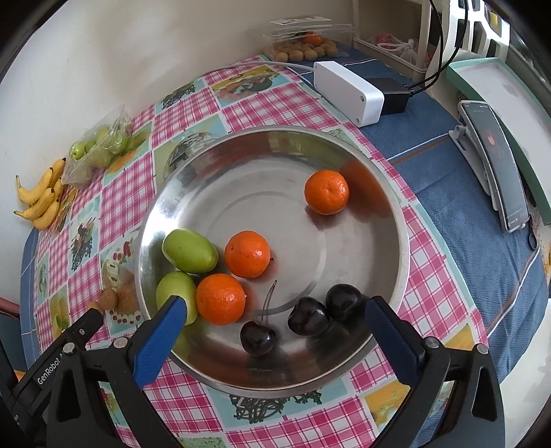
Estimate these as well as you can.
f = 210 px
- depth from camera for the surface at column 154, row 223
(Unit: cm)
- Approx. 18.5 centimeters
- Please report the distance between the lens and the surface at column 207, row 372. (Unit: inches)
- Approx. 5.0 inches
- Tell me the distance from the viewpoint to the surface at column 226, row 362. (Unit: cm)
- Approx. 14.2 centimeters
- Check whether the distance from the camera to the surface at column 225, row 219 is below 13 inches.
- Yes
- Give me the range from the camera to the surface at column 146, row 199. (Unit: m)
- Approx. 0.236 meters
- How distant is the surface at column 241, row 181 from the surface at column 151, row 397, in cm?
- Approx. 25.4 centimeters
